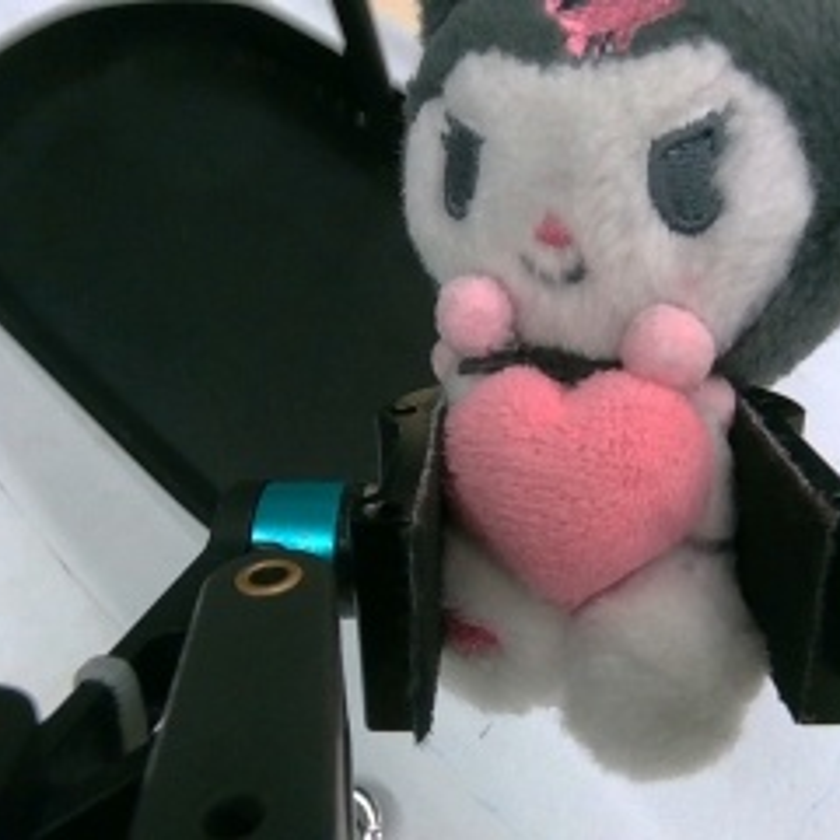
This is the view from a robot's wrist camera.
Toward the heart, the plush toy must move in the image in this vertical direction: down.
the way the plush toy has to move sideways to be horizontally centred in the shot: left.
